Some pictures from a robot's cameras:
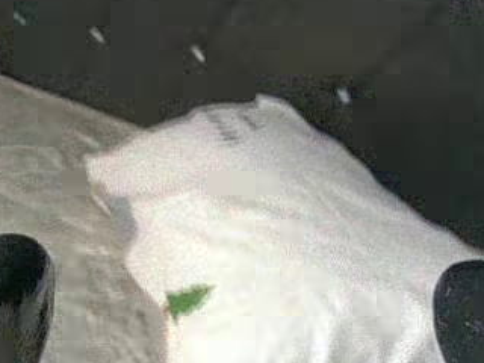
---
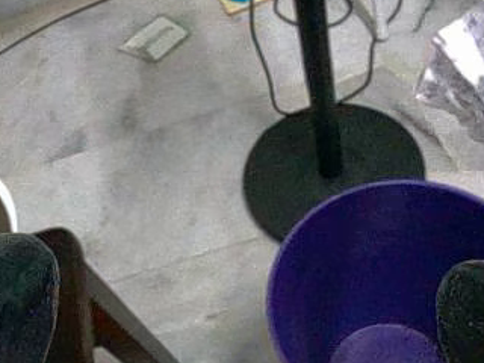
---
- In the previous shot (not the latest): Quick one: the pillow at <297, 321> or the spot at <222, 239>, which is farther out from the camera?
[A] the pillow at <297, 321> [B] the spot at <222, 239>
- B
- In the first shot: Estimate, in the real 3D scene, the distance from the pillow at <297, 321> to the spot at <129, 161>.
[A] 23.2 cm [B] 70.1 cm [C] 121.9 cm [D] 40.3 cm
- D
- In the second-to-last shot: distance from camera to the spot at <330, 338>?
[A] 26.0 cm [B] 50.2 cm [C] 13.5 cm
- B
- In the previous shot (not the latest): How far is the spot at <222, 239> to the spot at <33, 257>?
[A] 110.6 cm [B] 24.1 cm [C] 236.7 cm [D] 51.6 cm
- D
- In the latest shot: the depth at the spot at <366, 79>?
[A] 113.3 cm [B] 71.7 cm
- A
